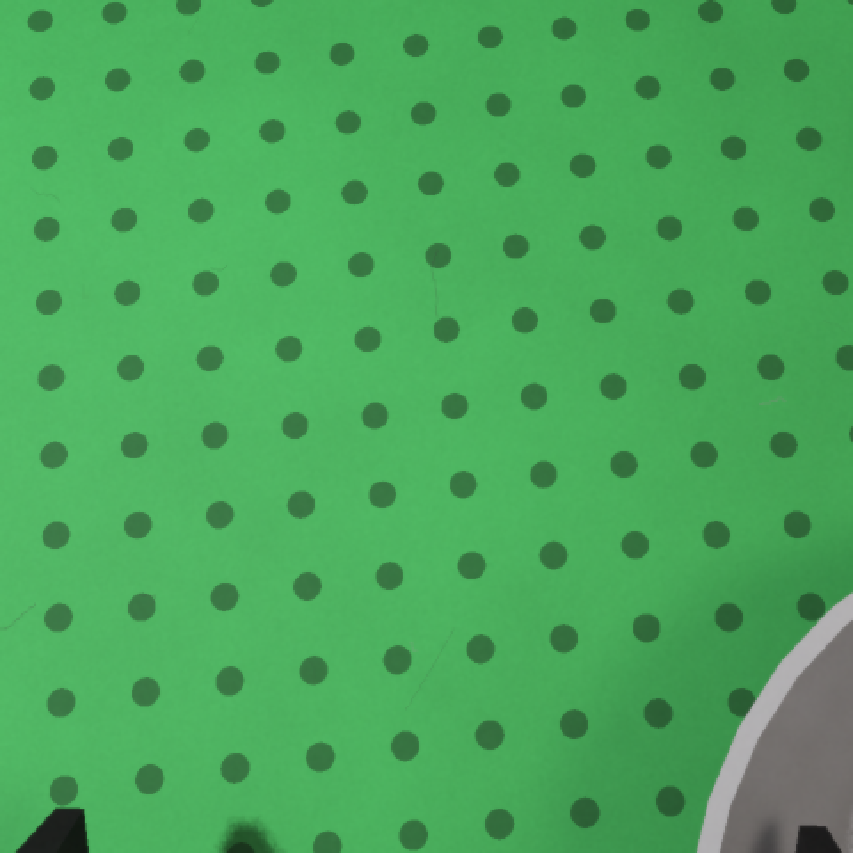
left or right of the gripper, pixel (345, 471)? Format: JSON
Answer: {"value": "left"}
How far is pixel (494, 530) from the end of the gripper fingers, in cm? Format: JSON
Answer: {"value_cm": 5.3}
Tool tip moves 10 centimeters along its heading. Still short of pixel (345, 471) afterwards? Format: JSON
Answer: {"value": false}
